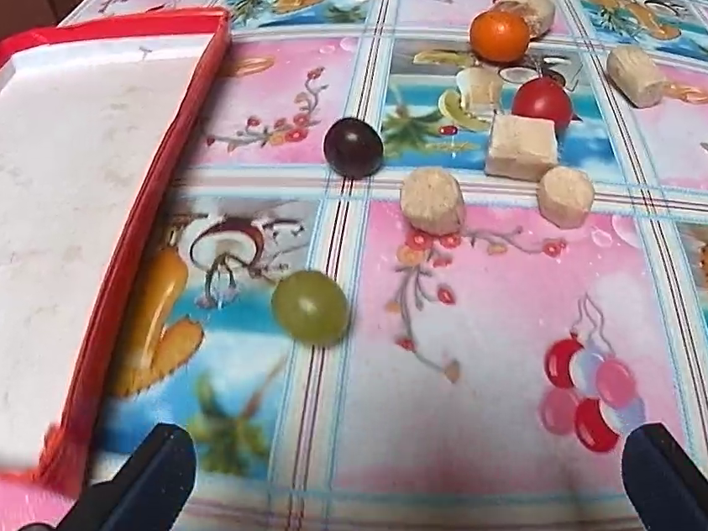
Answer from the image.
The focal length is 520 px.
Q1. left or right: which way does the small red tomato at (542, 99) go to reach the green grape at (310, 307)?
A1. Left.

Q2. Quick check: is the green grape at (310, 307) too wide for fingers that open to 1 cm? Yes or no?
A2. Yes.

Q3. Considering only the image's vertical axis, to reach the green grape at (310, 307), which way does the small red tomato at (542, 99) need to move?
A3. Down.

